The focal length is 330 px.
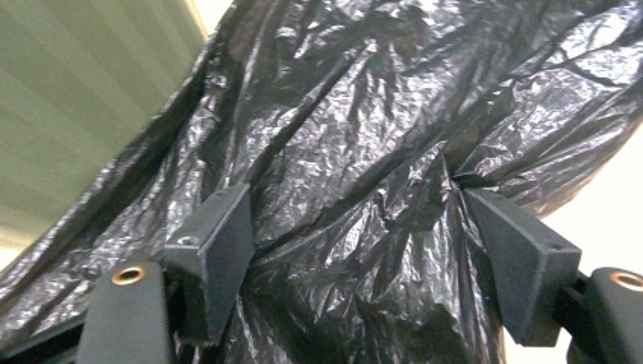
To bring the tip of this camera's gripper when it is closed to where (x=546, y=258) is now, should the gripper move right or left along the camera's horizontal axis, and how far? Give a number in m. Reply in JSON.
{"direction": "right", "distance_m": 0.036}

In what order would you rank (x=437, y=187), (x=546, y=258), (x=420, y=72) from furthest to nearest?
(x=420, y=72)
(x=437, y=187)
(x=546, y=258)

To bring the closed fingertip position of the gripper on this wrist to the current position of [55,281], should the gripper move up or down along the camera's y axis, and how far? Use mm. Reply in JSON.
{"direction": "down", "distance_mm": 24}

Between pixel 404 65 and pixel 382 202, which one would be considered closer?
pixel 382 202

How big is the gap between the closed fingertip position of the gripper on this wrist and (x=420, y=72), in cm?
5.6

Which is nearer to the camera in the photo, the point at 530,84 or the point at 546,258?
the point at 546,258

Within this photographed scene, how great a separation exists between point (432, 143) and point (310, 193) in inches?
1.56

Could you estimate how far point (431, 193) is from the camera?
91mm

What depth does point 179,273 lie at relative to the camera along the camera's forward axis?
0.067 m

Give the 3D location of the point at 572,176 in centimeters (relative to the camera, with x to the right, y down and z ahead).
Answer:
(7.0, -0.1, 9.1)

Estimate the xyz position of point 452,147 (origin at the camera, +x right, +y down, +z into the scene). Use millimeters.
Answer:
(38, -10, 95)

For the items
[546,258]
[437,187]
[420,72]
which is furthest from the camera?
[420,72]

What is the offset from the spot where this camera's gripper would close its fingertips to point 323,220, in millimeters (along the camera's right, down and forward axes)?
(-8, 5, -17)

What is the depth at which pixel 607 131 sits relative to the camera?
92 millimetres

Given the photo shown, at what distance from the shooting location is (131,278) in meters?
0.062

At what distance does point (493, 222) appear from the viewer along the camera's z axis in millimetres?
81

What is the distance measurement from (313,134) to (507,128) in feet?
0.197

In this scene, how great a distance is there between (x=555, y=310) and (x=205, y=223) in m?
0.078

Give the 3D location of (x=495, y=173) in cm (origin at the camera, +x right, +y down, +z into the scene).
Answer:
(4.8, -0.2, 9.1)

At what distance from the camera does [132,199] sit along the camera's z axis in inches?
4.63

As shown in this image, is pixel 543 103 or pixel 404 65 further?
pixel 404 65

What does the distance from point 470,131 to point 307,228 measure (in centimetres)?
5.5

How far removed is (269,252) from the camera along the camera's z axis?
0.094 metres

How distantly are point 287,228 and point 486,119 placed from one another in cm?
6.6

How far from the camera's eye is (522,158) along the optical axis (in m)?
0.091

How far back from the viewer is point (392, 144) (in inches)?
4.07
